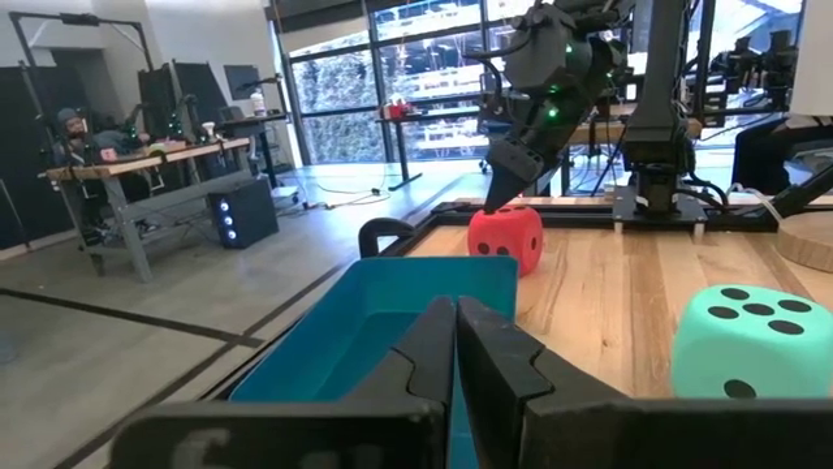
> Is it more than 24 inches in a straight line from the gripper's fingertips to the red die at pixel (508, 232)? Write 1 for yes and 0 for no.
0
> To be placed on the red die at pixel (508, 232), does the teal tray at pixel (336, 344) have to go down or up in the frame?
up
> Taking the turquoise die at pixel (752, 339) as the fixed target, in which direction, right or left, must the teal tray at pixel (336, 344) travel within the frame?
right
